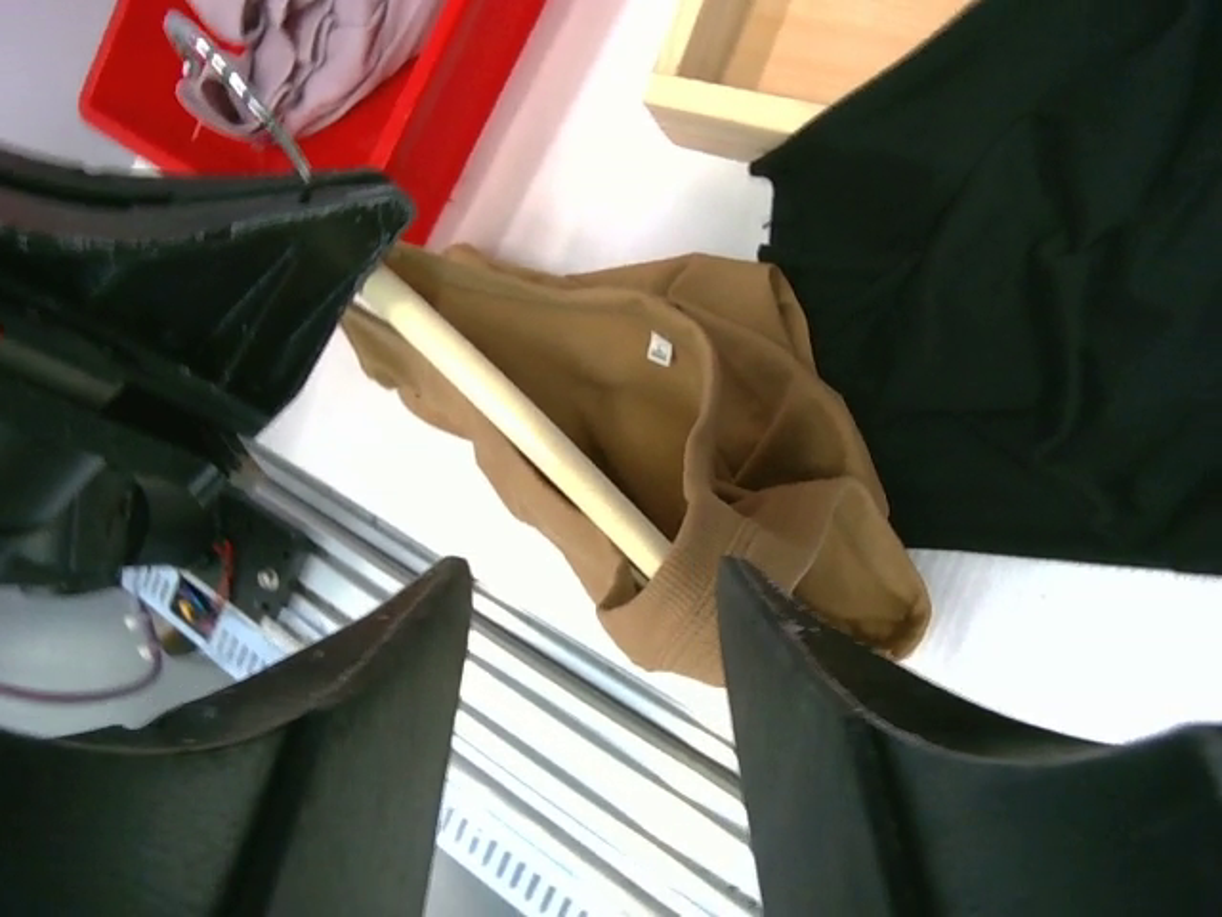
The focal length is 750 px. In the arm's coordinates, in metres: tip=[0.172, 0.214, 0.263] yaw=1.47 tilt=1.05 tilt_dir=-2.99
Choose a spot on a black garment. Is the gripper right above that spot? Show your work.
Black garment: pixel (995, 247)
Spot straight below the gripper: (695, 565)
Error right in the image ≈ 0.096 m
Error up in the image ≈ 0.133 m
Image right, in the arm's axes = (cos(yaw), sin(yaw)) = (cos(1.47), sin(1.47)) = (0.101, 0.995)
Image up, in the arm's axes = (-sin(yaw), cos(yaw)) = (-0.995, 0.101)
Move = error right · image right + error up · image up = 0.096 · (0.101, 0.995) + 0.133 · (-0.995, 0.101) = (-0.123, 0.109) m
New position = tip + move = (0.172, 0.214) + (-0.123, 0.109) = (0.049, 0.323) m
Length of the move = √((-0.123)² + 0.109²) = 0.164 m
Lined up (within 0.02 m)? 0.164 ≥ 0.02, so no
